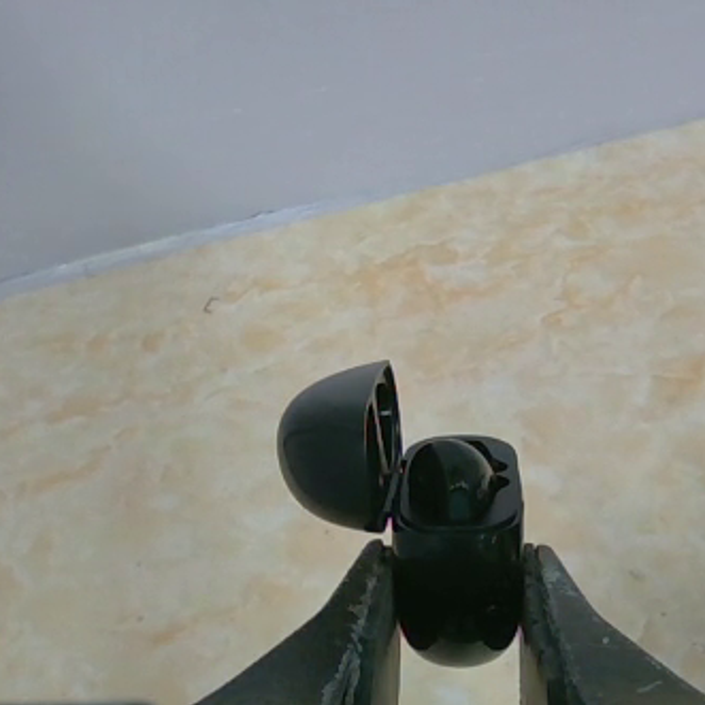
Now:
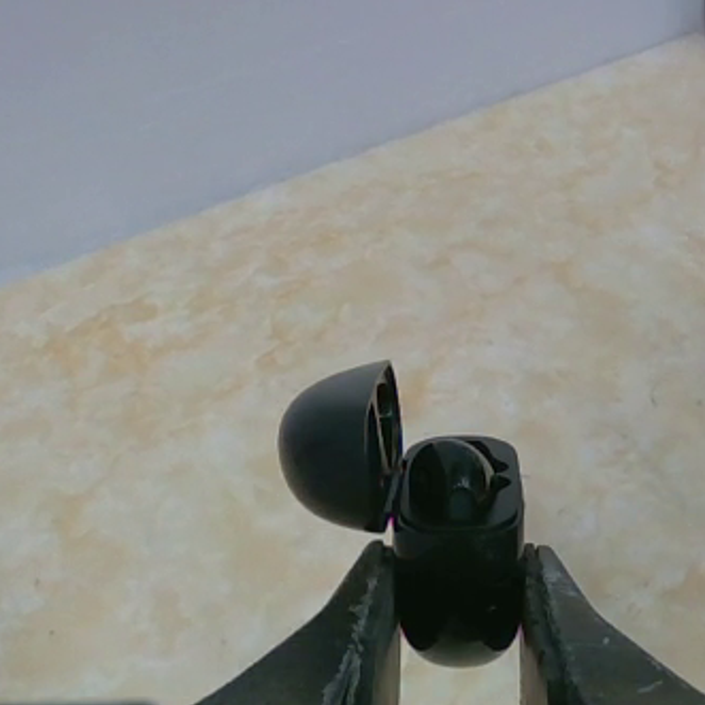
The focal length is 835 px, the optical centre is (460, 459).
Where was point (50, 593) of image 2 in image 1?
hidden
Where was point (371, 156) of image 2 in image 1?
[686, 130]
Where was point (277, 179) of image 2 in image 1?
[589, 144]
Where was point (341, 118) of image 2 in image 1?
[664, 88]
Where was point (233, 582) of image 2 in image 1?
hidden
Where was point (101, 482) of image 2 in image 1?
hidden
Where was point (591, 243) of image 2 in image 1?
out of view
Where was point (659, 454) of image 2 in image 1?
out of view
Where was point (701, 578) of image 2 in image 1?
out of view
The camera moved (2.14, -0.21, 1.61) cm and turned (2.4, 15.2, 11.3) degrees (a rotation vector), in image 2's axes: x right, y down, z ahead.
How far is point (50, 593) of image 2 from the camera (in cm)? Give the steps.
Same point in image 1: hidden, so can't triangulate
Estimated depth: about 41.0 cm
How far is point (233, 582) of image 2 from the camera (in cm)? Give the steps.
Same point in image 1: hidden, so can't triangulate
Estimated depth: about 41.5 cm
